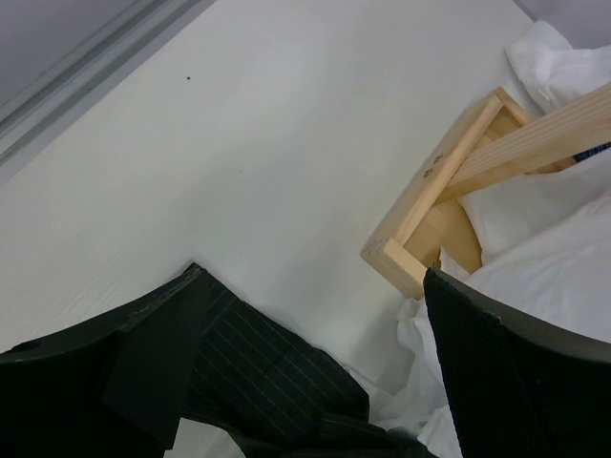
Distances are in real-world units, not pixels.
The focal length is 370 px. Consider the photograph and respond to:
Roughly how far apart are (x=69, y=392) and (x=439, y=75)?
475 millimetres

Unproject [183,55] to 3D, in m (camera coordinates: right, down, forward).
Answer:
(-0.124, -0.170, 0.361)

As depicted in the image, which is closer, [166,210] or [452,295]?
[452,295]

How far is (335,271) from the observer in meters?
0.364

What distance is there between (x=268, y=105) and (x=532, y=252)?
0.904 feet

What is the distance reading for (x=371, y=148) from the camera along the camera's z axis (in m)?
0.399

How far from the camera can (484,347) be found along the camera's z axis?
9.5 cm

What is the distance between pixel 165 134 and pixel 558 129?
0.317 m

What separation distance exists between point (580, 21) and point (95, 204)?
0.634 m

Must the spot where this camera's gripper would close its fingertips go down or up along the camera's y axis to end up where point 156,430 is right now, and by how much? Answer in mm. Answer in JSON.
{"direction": "down", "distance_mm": 36}

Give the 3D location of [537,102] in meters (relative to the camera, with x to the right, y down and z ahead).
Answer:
(0.282, -0.158, 0.459)

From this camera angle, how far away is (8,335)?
0.927 feet

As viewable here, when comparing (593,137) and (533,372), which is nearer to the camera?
(533,372)

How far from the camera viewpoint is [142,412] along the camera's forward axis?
0.094 metres

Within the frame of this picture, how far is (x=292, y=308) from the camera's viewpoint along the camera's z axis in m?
0.346

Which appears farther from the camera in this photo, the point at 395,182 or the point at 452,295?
the point at 395,182

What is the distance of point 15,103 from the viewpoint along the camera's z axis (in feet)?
1.065

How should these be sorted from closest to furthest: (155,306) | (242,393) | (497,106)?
(155,306), (242,393), (497,106)

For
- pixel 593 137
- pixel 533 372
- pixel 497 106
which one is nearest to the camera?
pixel 533 372

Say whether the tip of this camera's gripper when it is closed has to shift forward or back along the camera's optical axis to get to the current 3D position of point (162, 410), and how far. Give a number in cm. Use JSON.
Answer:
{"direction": "back", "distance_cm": 4.3}

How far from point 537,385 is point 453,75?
1.487ft

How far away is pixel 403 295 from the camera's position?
14.90 inches

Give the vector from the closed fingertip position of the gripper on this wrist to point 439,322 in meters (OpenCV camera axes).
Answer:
(0.044, 0.014, -0.019)

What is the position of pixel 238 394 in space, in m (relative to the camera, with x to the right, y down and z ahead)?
(-0.060, 0.137, 0.308)

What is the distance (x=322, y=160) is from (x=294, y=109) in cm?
6.0

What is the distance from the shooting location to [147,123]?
34.0 cm

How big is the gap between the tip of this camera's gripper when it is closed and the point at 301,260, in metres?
0.208
